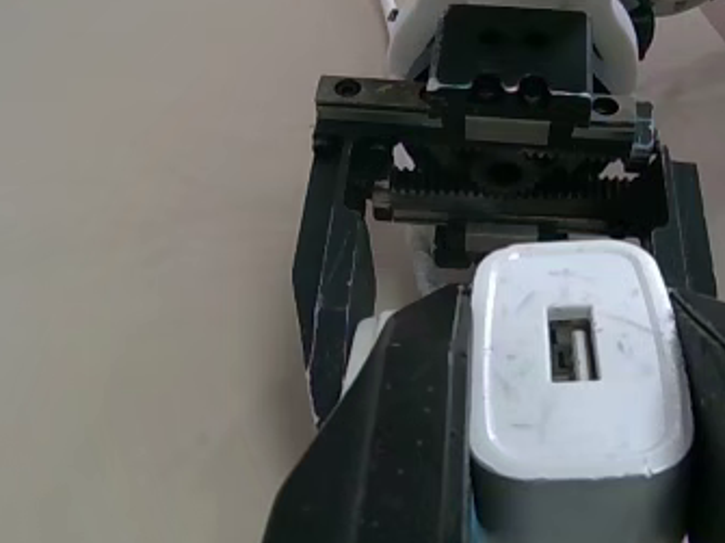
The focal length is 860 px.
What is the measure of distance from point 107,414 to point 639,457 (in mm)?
158

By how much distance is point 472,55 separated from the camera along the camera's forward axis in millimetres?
182

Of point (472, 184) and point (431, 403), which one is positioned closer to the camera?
point (431, 403)

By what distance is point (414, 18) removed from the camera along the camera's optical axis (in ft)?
0.672

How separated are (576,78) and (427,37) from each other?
47 mm

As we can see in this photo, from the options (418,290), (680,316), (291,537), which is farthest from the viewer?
(418,290)

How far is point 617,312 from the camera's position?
0.300ft

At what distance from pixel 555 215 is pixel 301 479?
0.487 ft

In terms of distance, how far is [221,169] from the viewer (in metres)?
0.298

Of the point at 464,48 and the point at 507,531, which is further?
the point at 464,48

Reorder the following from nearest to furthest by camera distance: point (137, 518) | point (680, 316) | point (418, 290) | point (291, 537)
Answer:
point (291, 537) → point (680, 316) → point (137, 518) → point (418, 290)

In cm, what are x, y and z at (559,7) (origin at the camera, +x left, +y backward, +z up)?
(-4.4, -18.5, 5.9)

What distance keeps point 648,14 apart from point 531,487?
0.194m

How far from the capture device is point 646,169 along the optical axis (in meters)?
0.191

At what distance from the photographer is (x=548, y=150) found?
0.190 meters

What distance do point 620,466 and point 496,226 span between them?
5.41 inches

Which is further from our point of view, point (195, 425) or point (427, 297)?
point (195, 425)

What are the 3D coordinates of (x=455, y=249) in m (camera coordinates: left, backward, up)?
(-0.024, -0.215, 0.005)

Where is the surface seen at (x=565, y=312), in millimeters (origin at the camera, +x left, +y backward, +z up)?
(-23, -94, -5)

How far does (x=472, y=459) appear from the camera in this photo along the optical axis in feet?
0.260

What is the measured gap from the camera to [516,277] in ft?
0.328

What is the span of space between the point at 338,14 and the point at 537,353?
353mm

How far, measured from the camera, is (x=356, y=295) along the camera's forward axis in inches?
7.07
